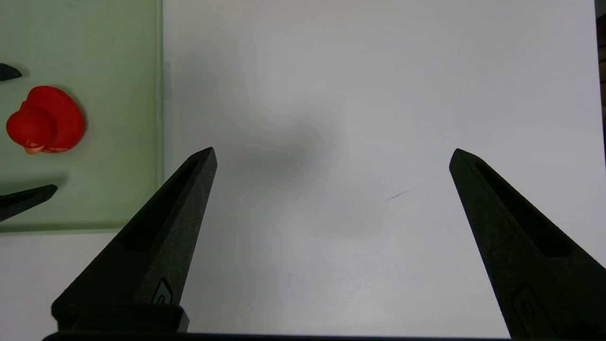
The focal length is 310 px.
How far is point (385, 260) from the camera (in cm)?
26.8
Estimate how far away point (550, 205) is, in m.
0.281
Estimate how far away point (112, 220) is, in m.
0.252
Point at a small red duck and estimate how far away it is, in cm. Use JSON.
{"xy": [45, 119], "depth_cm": 22.2}
